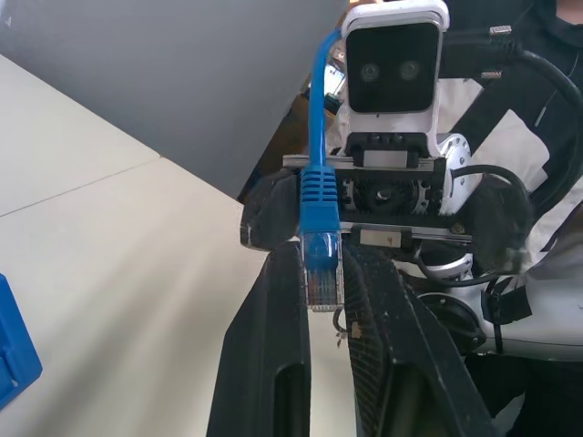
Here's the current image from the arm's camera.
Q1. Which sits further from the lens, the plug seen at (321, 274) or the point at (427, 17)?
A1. the point at (427, 17)

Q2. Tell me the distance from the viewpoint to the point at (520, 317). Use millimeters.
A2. 315 millimeters

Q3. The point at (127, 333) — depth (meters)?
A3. 0.308 meters

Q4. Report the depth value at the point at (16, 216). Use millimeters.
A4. 352 millimeters

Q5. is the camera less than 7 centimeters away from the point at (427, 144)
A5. no

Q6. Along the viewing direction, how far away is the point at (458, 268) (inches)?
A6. 12.0 inches

